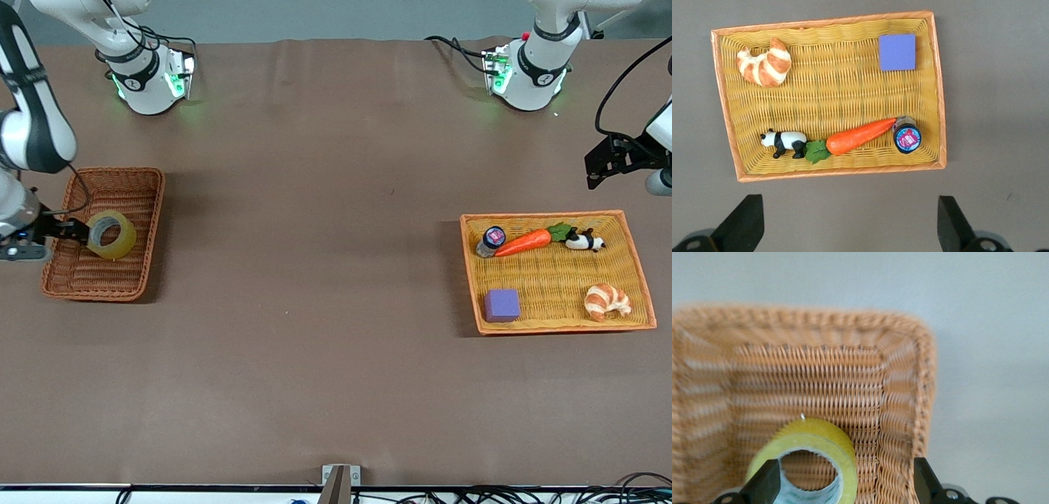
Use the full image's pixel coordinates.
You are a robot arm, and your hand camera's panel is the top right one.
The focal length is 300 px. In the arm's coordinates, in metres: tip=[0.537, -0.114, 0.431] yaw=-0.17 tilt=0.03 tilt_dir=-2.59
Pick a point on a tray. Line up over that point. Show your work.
Tray: pixel (836, 82)
Where the gripper would land: (868, 109)
Gap right in the image ≈ -0.063 m
Gap up in the image ≈ 0.054 m
Image right, in the arm's axes = (cos(yaw), sin(yaw)) = (cos(-0.17), sin(-0.17)) = (0.986, -0.169)
Image up, in the arm's axes = (-sin(yaw), cos(yaw)) = (0.169, 0.986)
Move = gap right * image right + gap up * image up = -0.063 * (0.986, -0.169) + 0.054 * (0.169, 0.986) = (-0.053, 0.064) m
New position = tip + move = (0.537, -0.114) + (-0.053, 0.064) = (0.484, -0.050) m
Length of the move = sqrt((-0.053)^2 + 0.064^2) = 0.083 m
Lined up before moving (within 0.02 m)? 0.083 >= 0.02, so no
